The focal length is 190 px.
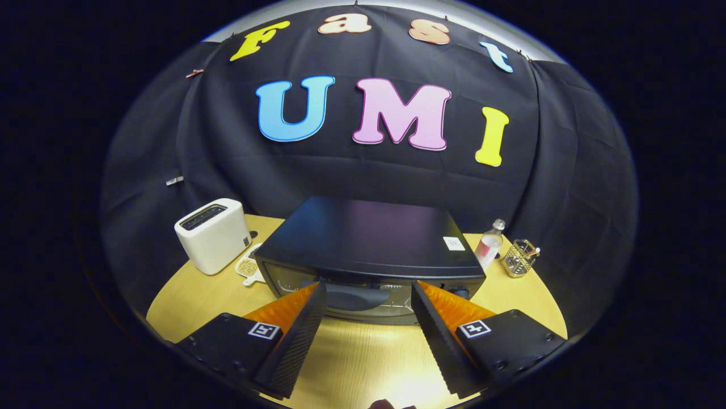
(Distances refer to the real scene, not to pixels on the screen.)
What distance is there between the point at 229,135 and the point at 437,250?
867 millimetres

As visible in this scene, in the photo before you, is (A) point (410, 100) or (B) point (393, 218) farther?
(A) point (410, 100)

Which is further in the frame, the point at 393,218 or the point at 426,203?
the point at 426,203

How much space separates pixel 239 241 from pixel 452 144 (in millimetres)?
831

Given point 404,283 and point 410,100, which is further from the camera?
point 410,100

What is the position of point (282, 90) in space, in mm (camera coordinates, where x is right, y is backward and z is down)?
(-332, -508, -536)

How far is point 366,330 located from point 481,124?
2.847 feet

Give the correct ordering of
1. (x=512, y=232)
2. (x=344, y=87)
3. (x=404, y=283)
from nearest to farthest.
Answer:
(x=404, y=283) → (x=344, y=87) → (x=512, y=232)

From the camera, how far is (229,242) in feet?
1.324

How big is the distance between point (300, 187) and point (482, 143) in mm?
787

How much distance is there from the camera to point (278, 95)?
0.518 meters

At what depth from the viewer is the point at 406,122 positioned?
0.592m

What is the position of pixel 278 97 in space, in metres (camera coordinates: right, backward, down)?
(-0.347, -0.523, -0.503)

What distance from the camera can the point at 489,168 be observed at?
0.671 meters

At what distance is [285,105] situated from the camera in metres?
0.544

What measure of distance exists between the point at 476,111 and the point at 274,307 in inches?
34.03

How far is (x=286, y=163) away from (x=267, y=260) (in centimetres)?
56.2

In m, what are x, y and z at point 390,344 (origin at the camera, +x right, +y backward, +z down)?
(0.041, -0.255, 0.279)

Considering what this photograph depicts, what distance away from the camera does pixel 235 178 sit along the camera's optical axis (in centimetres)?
65.4

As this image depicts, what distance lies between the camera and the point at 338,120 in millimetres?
588

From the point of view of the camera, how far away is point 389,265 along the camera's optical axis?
8.76 inches

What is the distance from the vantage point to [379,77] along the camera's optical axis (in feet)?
1.660

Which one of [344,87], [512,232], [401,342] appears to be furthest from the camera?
[512,232]
